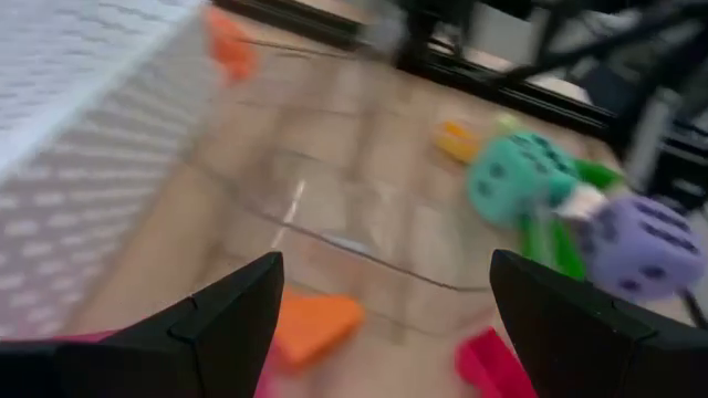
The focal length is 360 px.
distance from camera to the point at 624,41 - 48.8 cm.
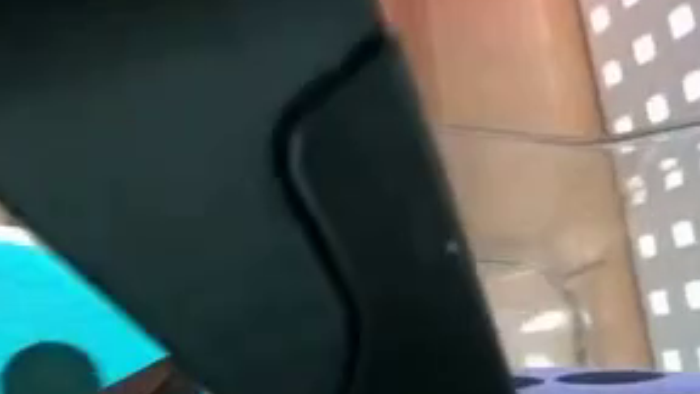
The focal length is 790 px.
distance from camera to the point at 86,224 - 3.7 cm.
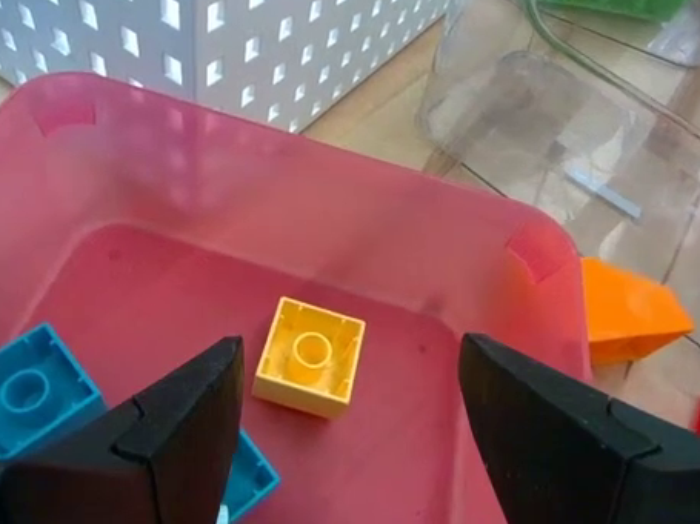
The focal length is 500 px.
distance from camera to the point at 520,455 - 8.3 cm.
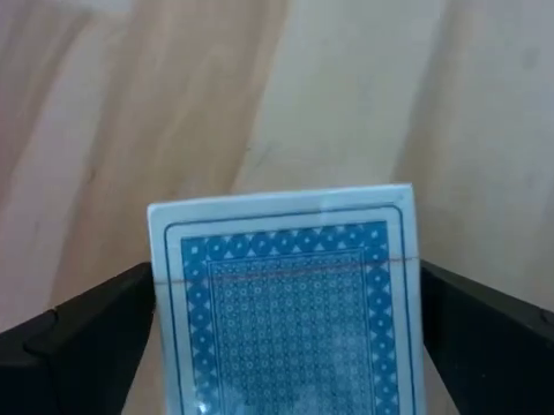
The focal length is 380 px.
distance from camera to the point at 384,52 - 11.1 cm.
